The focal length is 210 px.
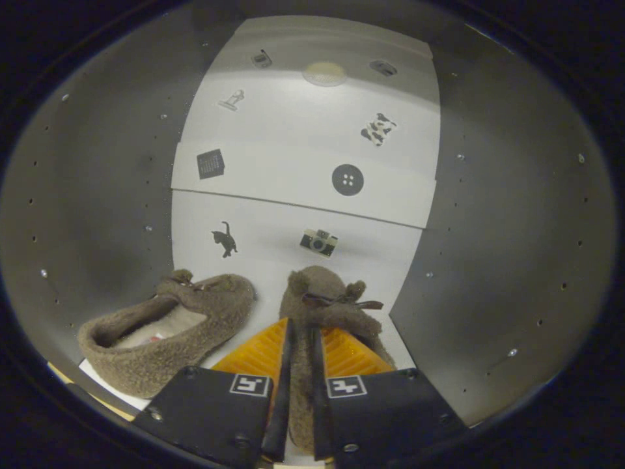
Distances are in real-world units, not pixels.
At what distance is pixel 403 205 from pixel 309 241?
13.0 cm

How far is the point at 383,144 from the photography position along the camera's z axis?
0.732 ft

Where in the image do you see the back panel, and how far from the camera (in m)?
[304, 163], 0.231 m

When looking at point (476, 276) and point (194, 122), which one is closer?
point (476, 276)

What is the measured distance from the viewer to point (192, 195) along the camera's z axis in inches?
9.46

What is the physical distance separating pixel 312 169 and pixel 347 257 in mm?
135

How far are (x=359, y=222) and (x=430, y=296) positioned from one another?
13.7cm

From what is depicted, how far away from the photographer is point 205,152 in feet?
0.729

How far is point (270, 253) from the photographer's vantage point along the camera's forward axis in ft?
0.884

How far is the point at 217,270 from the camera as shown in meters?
0.280

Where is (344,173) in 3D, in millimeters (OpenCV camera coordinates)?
(38, -82, 236)

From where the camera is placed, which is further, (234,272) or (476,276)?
(234,272)

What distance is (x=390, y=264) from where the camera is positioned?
27.2 centimetres

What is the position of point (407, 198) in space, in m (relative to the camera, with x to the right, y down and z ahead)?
(0.121, -0.051, 0.243)

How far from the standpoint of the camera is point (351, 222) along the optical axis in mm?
256

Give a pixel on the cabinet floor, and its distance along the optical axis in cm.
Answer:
(271, 251), 26.8 cm

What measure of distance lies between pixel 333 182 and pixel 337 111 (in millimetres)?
103

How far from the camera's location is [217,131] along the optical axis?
0.703ft
